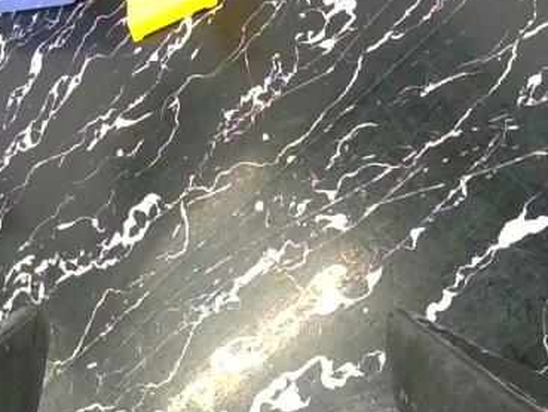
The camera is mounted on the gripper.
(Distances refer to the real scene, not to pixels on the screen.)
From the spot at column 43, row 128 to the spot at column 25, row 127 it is 0.9 in.
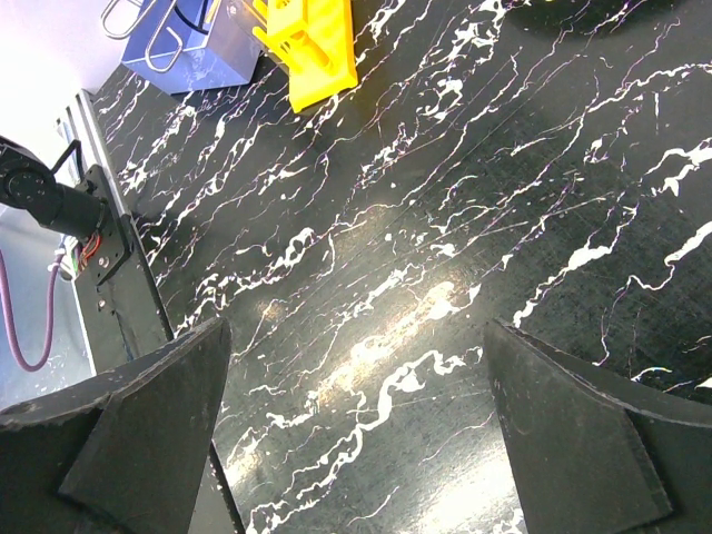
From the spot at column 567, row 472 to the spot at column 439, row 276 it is 10.4 in.
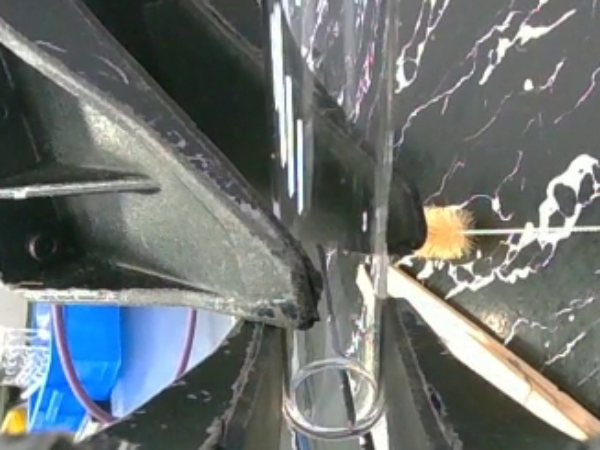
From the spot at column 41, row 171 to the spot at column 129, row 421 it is 3.3 in.
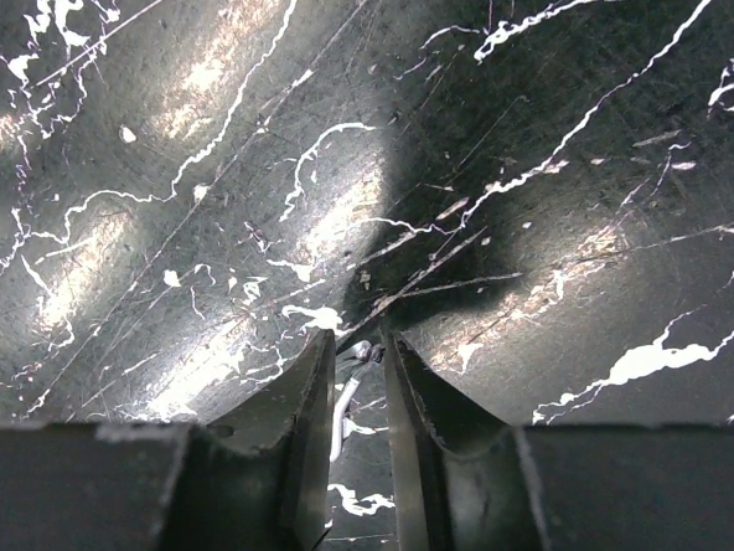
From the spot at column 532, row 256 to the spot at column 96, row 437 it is 4.8 in.
